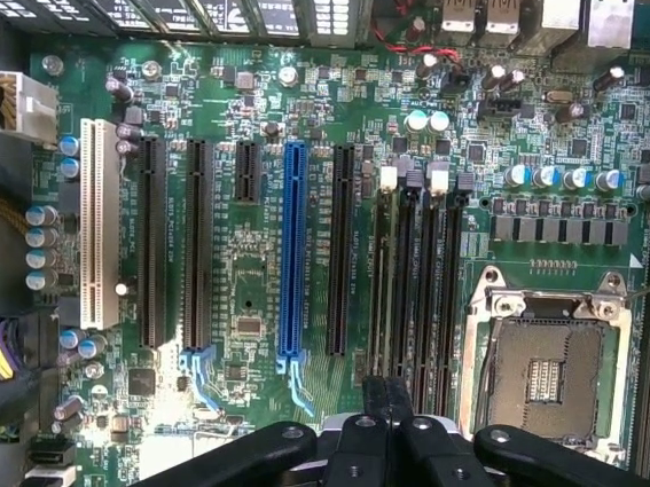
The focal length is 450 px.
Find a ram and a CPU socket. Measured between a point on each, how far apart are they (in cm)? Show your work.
Ram: at (380, 272), depth ~ 19.7 cm
CPU socket: at (547, 363), depth ~ 20.3 cm
Gap across the image ~ 8.7 cm
Depth gap = 20.3 - 19.7 = 0.6 cm
Straight-line distance = sqrt(gap across the image**2 + depth gap**2) = sqrt(8.7**2 + 0.6**2) = 8.7 cm
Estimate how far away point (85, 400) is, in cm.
20.0
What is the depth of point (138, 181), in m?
0.187
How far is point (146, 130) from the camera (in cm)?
19.2
